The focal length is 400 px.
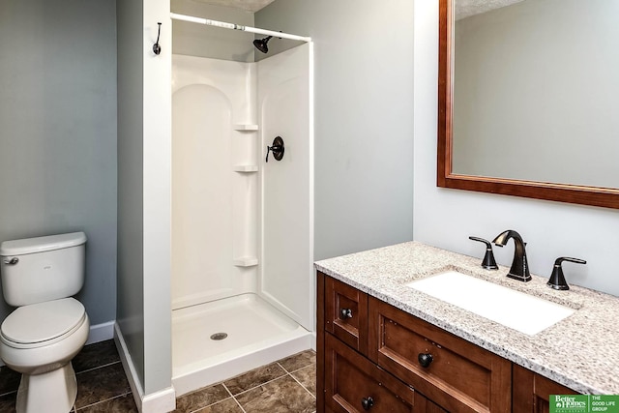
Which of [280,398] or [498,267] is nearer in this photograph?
[498,267]

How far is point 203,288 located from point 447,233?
2.08 meters

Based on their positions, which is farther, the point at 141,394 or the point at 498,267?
the point at 141,394

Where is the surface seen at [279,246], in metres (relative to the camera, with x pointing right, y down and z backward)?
(-0.22, 0.29, -2.93)

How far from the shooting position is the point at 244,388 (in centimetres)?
220

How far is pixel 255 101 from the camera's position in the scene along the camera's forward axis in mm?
3121

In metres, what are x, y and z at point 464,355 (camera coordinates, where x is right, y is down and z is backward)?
(0.38, 0.36, -0.98)

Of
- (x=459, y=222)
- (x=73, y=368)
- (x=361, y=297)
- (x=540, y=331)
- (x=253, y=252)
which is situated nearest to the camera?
(x=540, y=331)

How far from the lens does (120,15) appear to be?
248 cm

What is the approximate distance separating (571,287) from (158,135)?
69.5 inches

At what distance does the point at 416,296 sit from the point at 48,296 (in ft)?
7.15

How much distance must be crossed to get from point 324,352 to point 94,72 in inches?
90.8

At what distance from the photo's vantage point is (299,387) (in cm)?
221

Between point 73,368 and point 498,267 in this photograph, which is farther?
point 73,368

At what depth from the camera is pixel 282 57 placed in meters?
2.72

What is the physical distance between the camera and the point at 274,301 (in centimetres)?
304

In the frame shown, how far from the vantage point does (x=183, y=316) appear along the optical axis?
9.84 feet

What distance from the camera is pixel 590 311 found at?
3.52 ft

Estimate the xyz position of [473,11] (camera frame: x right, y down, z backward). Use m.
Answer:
(0.62, -0.74, -1.52)

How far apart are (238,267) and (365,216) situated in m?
1.49

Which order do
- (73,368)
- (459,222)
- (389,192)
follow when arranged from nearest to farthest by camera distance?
(459,222) < (389,192) < (73,368)

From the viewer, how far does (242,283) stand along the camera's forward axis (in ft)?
10.8

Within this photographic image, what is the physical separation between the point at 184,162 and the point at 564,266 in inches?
96.3
